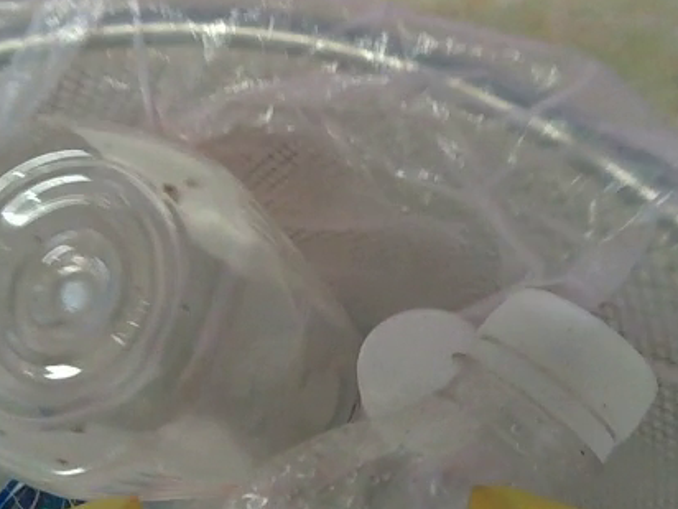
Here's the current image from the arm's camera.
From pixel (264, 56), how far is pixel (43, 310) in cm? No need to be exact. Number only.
6
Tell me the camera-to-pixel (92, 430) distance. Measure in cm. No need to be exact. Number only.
10
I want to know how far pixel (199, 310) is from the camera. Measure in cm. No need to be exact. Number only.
11
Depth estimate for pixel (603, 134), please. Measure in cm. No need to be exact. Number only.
10
